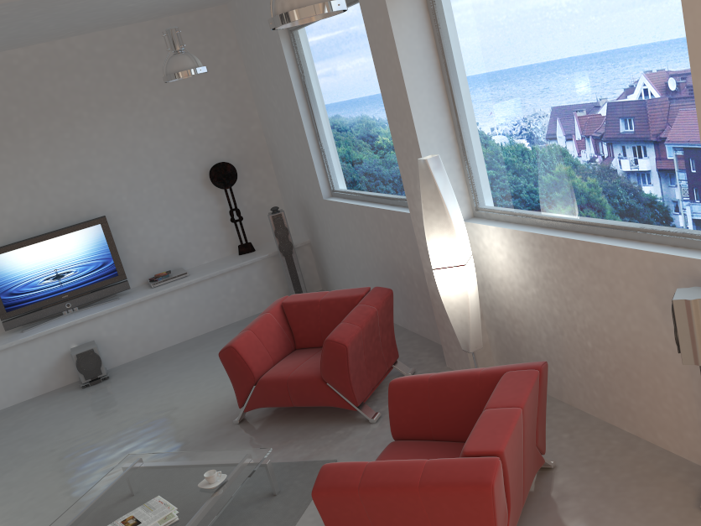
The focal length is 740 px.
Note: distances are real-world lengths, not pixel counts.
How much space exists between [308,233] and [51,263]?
285cm

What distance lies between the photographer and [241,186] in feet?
29.9

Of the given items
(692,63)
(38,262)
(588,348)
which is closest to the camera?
(692,63)

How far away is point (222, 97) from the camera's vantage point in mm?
8861

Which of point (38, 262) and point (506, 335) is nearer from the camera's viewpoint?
point (506, 335)

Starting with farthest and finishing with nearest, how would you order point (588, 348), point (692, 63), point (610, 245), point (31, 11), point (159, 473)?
point (31, 11) → point (159, 473) → point (588, 348) → point (610, 245) → point (692, 63)

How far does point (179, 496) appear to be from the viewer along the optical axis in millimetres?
4483

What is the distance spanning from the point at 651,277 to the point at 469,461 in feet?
4.68

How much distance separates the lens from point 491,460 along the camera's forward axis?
3.16 metres

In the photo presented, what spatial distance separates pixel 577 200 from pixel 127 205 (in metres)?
5.79

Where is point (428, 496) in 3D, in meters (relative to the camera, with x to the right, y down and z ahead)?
(0.34, 1.01, 3.21)

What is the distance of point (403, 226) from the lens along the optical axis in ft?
20.7

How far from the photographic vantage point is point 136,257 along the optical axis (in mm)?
8720

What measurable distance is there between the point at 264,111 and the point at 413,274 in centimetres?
338

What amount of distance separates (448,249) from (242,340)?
1.88 m

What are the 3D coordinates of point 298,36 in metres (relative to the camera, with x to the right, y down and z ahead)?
(-0.52, -2.26, 7.41)

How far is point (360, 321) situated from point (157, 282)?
147 inches

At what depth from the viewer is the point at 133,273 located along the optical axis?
8.73 m

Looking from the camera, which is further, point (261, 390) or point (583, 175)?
point (261, 390)

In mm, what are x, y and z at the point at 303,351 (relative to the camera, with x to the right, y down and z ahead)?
(-386, 725, 6082)

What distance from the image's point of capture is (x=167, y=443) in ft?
19.5

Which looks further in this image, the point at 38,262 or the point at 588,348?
the point at 38,262

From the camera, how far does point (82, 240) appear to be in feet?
27.0
